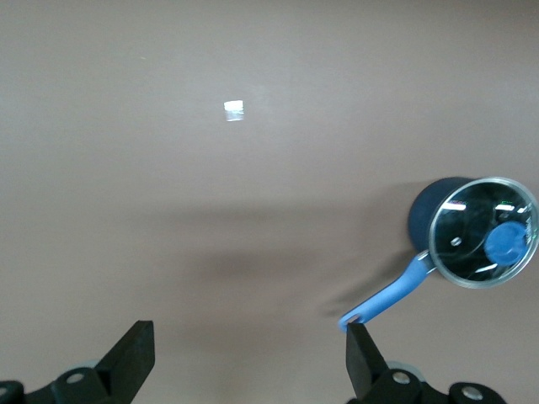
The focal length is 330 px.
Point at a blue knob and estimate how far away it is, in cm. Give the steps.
Position in the image: (506, 247)
Edge pixels: (506, 222), (506, 265)
Size in pixels = 265 - 222 = 43 px
True size ≈ 6.3 cm
Depth = focal length · true size / size in pixels = 330 · 6.3 / 43 = 48.3 cm
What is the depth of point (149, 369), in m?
0.149
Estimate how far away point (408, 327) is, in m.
0.603
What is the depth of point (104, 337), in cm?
58.6
